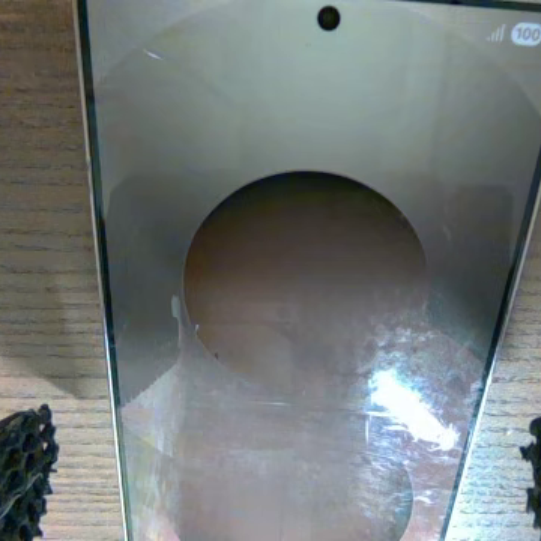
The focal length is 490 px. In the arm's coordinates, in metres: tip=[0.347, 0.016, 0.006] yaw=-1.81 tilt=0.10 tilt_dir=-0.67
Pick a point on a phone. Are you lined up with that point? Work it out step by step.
Phone: at (320, 134)
Where the gripper would land: (295, 398)
Gap right in the image ≈ 0.005 m
Gap up in the image ≈ 0.057 m
Image right, in the arm's axes = (cos(yaw), sin(yaw)) = (cos(-1.81), sin(-1.81)) = (-0.237, -0.972)
Image up, in the arm's axes = (-sin(yaw), cos(yaw)) = (0.972, -0.237)
Move = gap right · image right + gap up · image up = 0.005 · (-0.237, -0.972) + 0.057 · (0.972, -0.237) = (0.054, -0.018) m
Goal = tip + move = (0.347, 0.016) + (0.054, -0.018) = (0.401, -0.002) m
Length of the move = √(0.054² + (-0.018)²) = 0.057 m
Lined up (within 0.02 m)? 0.057 ≥ 0.02, so no
